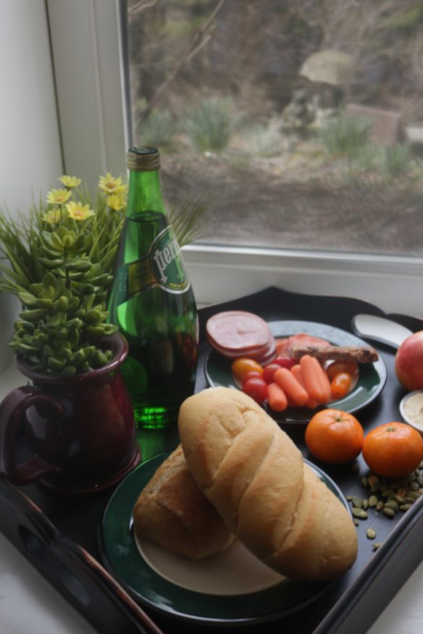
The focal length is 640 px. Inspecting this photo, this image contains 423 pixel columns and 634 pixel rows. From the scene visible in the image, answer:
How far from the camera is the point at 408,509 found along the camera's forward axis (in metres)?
0.71

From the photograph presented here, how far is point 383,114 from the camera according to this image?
104cm

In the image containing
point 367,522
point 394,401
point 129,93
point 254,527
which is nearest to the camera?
point 254,527

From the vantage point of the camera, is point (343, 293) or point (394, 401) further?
point (343, 293)

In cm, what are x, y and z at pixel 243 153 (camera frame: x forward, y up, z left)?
(111, 28, -6)

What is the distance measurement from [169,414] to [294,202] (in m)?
0.47

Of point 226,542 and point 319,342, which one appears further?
point 319,342

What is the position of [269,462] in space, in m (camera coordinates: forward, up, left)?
(0.60, -0.14, -0.05)

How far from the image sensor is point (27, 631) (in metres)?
0.62

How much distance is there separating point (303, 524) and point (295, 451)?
0.25 ft

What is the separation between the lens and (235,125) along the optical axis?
42.7 inches

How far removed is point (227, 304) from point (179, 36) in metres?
0.45

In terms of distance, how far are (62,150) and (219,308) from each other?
1.28 ft

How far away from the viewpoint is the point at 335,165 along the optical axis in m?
1.09

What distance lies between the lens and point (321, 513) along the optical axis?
0.60 m

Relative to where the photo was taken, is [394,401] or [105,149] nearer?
[394,401]

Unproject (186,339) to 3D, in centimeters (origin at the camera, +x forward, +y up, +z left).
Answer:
(86, -3, 3)

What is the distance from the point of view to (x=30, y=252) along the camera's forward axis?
895 millimetres

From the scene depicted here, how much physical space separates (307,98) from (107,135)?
346 millimetres

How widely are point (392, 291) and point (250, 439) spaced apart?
0.62 m

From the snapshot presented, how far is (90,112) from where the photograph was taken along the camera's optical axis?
108cm

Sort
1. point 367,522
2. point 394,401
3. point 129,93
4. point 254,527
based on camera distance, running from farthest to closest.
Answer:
1. point 129,93
2. point 394,401
3. point 367,522
4. point 254,527

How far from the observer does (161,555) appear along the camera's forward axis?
645 mm
